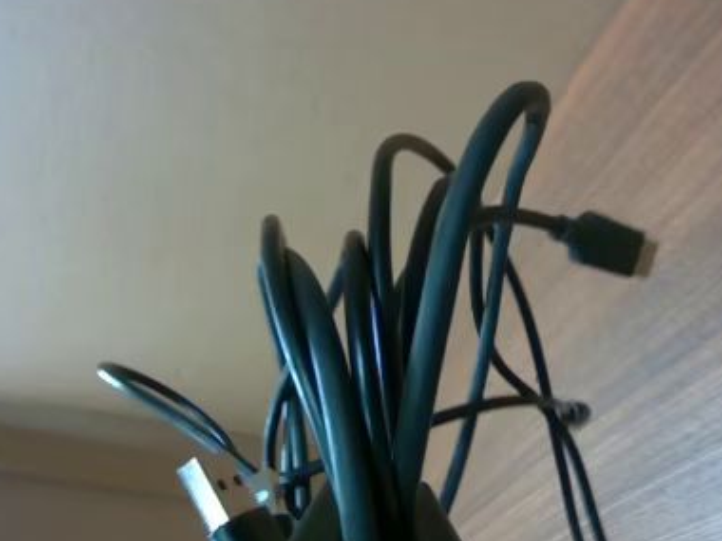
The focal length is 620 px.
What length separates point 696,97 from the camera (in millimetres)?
294

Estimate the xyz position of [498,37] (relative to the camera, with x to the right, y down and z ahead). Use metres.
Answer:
(0.091, -0.154, 0.405)

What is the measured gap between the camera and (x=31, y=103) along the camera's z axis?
46.8 cm

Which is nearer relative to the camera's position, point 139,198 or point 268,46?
point 268,46

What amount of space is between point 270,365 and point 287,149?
357 mm

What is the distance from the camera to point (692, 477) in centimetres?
24.4

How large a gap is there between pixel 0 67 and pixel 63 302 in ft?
1.00

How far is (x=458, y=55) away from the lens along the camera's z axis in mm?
418

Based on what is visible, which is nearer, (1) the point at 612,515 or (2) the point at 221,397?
(1) the point at 612,515

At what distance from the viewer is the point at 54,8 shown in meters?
0.41

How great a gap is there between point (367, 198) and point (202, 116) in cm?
15.1

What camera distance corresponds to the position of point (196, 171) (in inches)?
20.36

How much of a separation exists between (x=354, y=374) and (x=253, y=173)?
445mm

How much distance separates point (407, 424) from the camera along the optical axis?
8.5 centimetres

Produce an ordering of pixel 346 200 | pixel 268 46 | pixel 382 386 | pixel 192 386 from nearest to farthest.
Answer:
1. pixel 382 386
2. pixel 268 46
3. pixel 346 200
4. pixel 192 386

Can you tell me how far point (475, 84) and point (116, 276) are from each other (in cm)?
41.1

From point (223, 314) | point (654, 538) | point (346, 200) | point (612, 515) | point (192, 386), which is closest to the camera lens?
point (654, 538)

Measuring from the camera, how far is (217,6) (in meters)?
0.40

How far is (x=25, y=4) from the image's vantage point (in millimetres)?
406

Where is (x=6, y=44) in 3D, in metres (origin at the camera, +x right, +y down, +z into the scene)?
(-0.243, -0.155, 0.430)

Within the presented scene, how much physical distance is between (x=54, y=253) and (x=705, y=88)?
572mm

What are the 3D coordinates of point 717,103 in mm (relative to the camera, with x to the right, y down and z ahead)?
(164, -77, 278)

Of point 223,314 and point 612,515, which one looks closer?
point 612,515
